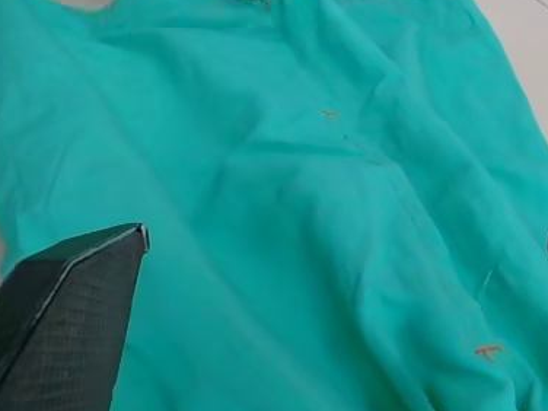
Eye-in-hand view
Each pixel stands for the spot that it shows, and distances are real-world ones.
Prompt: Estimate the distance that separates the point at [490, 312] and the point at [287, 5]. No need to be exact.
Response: 205 millimetres

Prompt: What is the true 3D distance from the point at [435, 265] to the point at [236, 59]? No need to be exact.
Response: 153 millimetres

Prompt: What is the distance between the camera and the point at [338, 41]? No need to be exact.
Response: 307 millimetres

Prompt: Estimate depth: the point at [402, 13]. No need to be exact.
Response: 352 millimetres

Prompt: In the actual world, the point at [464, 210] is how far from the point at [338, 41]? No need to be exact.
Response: 123 millimetres

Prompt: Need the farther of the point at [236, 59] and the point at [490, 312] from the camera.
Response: The point at [236, 59]

